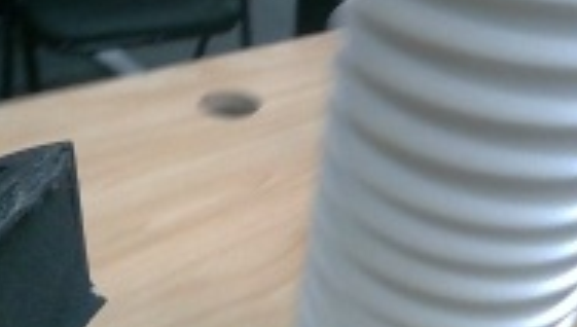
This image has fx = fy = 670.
I'm wondering how far the surface at (387, 63) is from the surface at (279, 103). Use mm. Format: JSON
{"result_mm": 421}
I'm wondering how far the surface at (38, 303) is from the surface at (387, 84). Use mm. Format: JSON
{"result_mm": 96}
I'm wondering how far the surface at (381, 183) is from the surface at (10, 1). Use mm. Format: JSON
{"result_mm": 1250}
For this image, determine the depth of the surface at (10, 1). Use mm. Format: JSON
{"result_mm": 1259}
Please report the distance between the lens and the surface at (387, 63). Use mm. Format: JSON
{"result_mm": 152}
The surface at (381, 183): more than 290 millimetres from the lens or not? Format: JSON
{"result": false}
What depth would a depth sensor at the camera report for the surface at (279, 103) in mm? Format: JSON
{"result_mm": 571}
